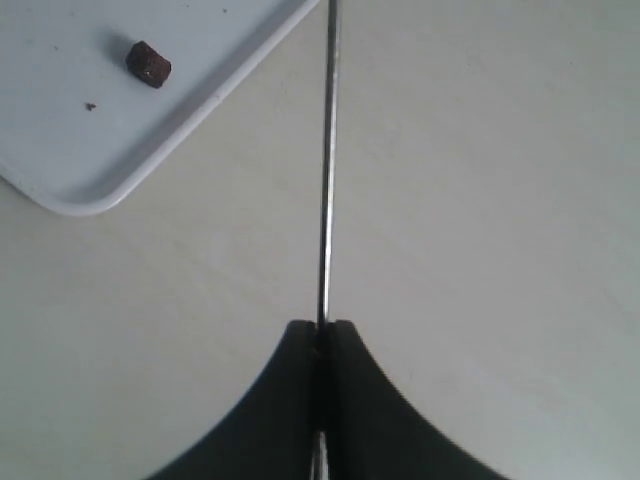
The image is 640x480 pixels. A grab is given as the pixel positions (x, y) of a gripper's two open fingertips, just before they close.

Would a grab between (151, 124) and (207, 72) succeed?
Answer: No

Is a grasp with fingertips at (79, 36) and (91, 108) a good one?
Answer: No

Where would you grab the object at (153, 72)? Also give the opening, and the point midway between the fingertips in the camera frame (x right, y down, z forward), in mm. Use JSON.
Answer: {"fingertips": [[129, 94], [165, 48]], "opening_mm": 40, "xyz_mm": [-106, -94, 309]}

